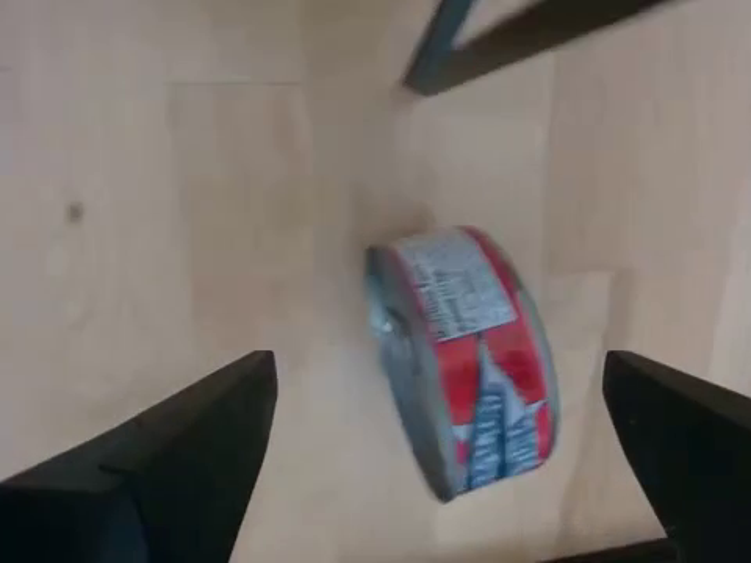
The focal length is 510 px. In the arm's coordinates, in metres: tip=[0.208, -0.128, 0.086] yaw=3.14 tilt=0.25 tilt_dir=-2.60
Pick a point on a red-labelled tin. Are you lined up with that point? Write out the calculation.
Red-labelled tin: at (456, 322)
Spot straight below the gripper: (366, 278)
Error right in the picture ≈ 0.010 m
Error up in the picture ≈ 0.004 m
Picture right, in the arm's axes = (cos(yaw), sin(yaw)) = (cos(3.14), sin(3.14)) = (-1.000, 0.002)
Picture up, in the arm's axes = (-sin(yaw), cos(yaw)) = (-0.002, -1.000)
Move = error right · picture right + error up · picture up = 0.010 · (-1.000, 0.002) + 0.004 · (-0.002, -1.000) = (-0.010, -0.004) m
Goal = tip + move = (0.208, -0.128) + (-0.010, -0.004) = (0.198, -0.132) m
Length of the move = √((-0.010)² + (-0.004)²) = 0.011 m
Lined up (within 0.02 m)? 0.011 < 0.02, so yes
